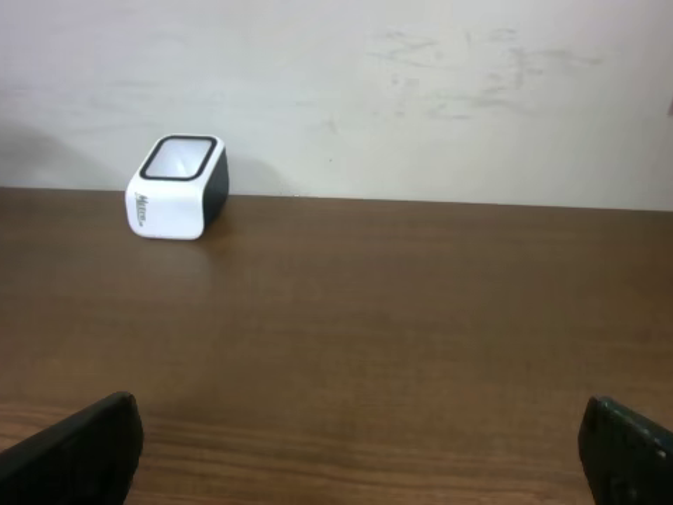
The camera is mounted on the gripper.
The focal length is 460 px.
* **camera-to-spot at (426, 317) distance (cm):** 39.9
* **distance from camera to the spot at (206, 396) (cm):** 32.7
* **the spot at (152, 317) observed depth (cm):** 40.8
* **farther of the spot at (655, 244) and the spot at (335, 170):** spot at (335, 170)
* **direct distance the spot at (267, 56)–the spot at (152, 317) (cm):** 34.4
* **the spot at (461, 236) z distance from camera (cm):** 53.3
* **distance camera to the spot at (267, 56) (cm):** 56.2
